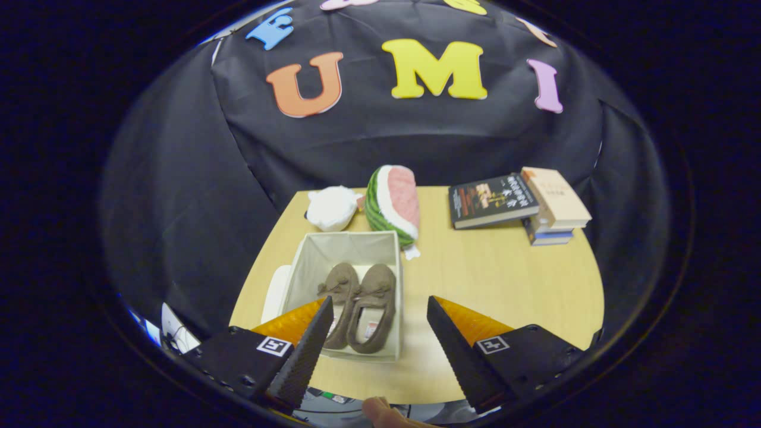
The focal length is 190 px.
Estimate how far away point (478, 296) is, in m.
0.37
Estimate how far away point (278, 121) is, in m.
0.62
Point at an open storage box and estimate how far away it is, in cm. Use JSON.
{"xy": [348, 244], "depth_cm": 37.9}
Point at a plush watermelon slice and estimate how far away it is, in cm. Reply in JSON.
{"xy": [392, 205], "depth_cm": 46.7}
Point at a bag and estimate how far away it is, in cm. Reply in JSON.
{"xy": [330, 208], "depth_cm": 53.3}
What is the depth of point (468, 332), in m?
0.08
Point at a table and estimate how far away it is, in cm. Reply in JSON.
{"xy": [505, 280], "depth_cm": 38.8}
